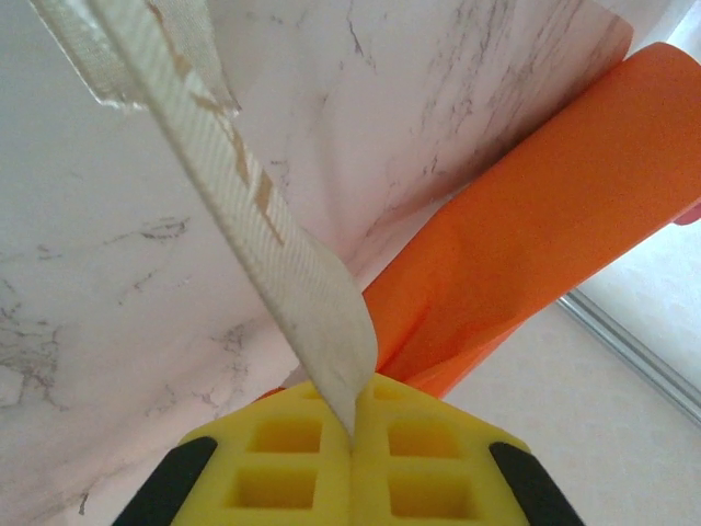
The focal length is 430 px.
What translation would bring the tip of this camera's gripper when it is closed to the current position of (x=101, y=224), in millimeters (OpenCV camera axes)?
(-58, -38, 2)

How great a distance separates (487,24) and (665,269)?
56.3 centimetres

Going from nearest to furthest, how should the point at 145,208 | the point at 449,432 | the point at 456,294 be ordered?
the point at 449,432 < the point at 145,208 < the point at 456,294

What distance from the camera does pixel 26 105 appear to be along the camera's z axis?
70 millimetres

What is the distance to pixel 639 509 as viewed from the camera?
652mm

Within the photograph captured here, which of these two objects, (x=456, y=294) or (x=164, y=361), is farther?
(x=456, y=294)

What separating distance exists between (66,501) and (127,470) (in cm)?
2.9

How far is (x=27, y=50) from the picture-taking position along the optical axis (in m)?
0.065

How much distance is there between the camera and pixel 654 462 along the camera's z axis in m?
0.673

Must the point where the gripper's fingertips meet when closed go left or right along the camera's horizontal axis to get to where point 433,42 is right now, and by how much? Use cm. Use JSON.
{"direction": "right", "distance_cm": 2.6}

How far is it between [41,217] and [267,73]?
5.7cm

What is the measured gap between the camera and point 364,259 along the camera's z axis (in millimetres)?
240

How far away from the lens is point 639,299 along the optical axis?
645 millimetres

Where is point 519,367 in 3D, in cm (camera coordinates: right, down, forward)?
(29.9, 18.7, 74.8)

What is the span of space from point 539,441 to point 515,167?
0.624 metres

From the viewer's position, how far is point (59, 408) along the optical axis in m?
0.138

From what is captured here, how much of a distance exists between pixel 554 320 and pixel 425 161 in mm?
682

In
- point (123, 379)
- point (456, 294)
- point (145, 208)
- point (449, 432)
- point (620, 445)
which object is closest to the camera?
point (449, 432)

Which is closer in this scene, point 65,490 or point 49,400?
point 49,400

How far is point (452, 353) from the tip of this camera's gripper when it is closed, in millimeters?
115

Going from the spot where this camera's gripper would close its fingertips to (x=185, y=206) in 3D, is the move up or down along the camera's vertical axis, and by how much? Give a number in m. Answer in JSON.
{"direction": "up", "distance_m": 0.044}

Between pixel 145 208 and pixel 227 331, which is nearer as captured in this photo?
pixel 145 208

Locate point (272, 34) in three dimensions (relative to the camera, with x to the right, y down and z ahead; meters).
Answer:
(-0.017, -0.050, 0.093)

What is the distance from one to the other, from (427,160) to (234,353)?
131mm

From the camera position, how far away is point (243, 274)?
0.523 feet

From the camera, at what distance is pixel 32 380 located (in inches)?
4.70

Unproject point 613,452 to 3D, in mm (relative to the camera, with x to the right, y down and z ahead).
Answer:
(427, 308, 684)
